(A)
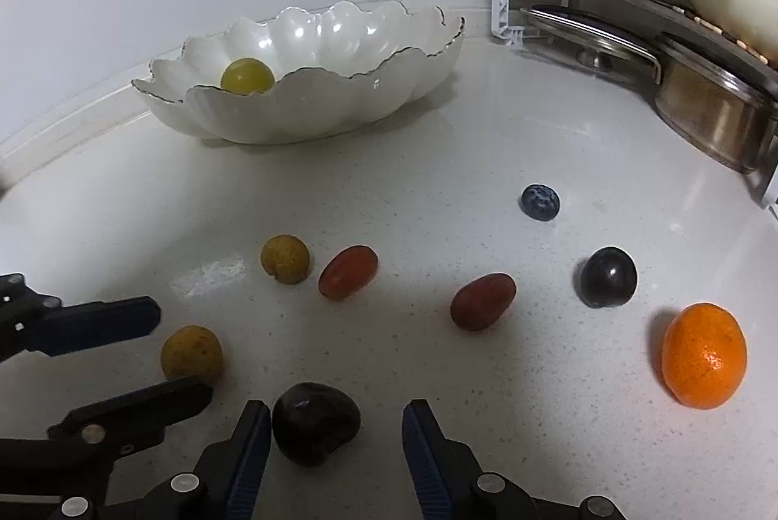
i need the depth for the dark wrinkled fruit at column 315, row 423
about 0.117 m
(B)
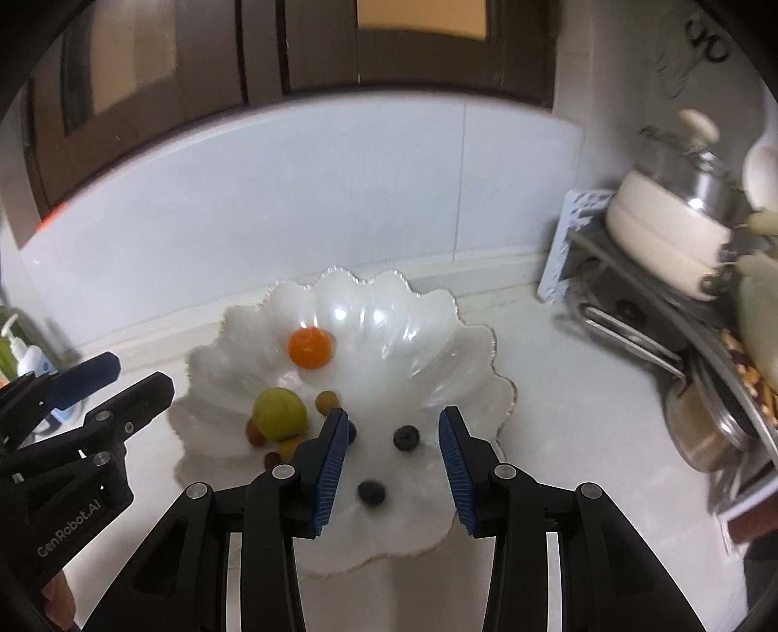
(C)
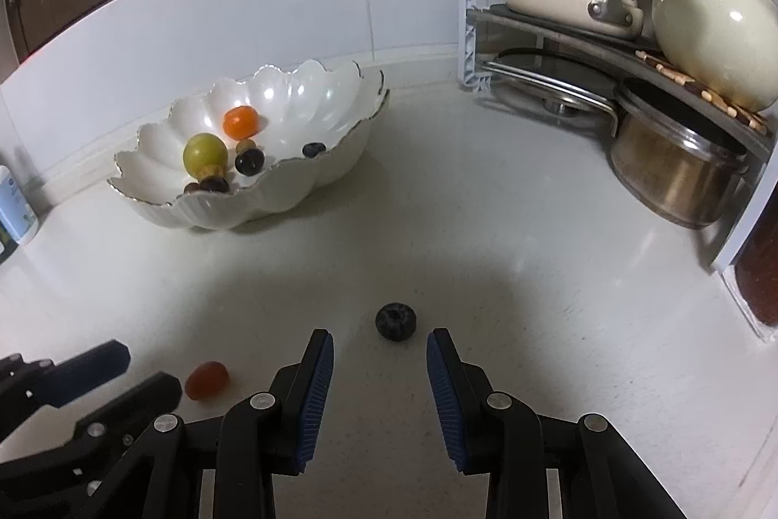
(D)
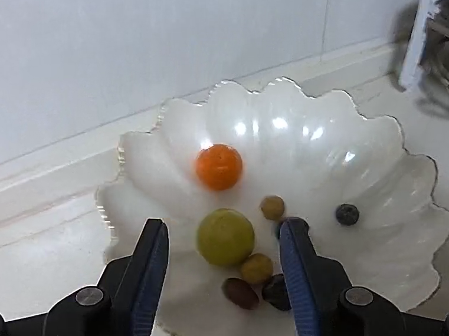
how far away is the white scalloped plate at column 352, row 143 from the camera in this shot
about 0.352 m
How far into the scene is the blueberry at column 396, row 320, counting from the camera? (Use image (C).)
about 0.179 m
